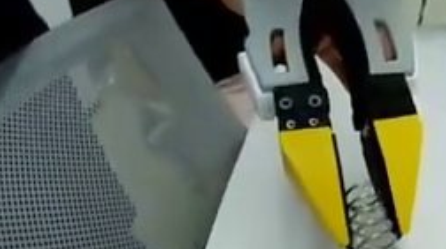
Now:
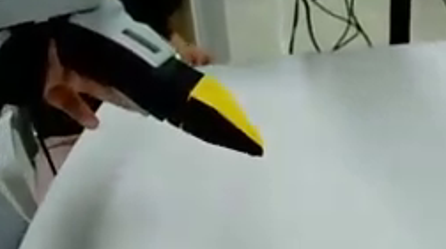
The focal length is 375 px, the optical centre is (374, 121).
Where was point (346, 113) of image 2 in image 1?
out of view
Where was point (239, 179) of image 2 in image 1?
[427, 101]
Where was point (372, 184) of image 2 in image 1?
out of view
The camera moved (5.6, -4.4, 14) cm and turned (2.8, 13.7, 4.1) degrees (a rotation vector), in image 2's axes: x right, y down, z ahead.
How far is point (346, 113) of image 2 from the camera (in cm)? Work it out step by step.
Same point in image 1: out of view, so can't triangulate
Depth by eye ≈ 33.8 cm
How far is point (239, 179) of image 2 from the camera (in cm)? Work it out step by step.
Same point in image 1: (427, 101)
Lens distortion: too large to triangulate
Depth by eye ≈ 25.2 cm
